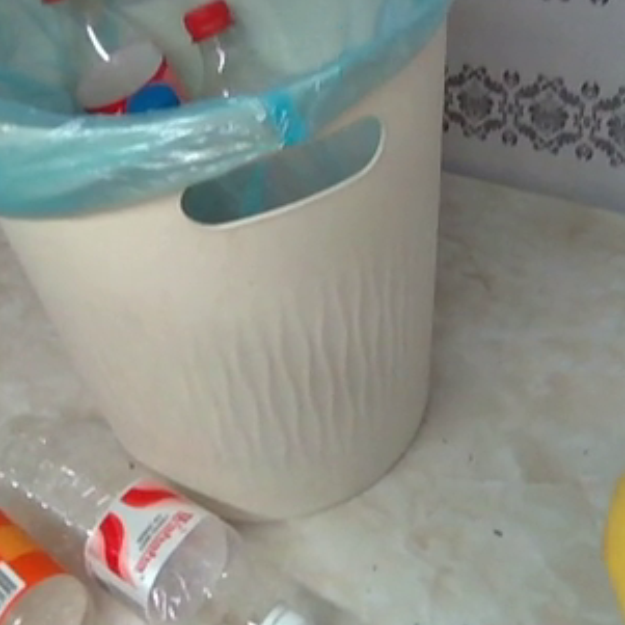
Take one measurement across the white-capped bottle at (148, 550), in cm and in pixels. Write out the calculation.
Physical size: about 6.2 cm
Edge pixels: (114, 594), (189, 500)
Size in pixels = sqrt((189 - 114)^2 + (594 - 500)^2) = 120 px
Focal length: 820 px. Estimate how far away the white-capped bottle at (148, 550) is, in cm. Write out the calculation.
Distance from the camera = focal length * physical size / size in pixels = 820 * 6.2 / 120 = 42.4 cm
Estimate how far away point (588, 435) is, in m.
0.50
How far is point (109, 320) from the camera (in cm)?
37.8
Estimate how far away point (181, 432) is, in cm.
42.5
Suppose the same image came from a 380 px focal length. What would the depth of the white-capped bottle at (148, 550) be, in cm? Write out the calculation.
Distance from the camera = focal length * physical size / size in pixels = 380 * 6.2 / 120 = 19.6 cm
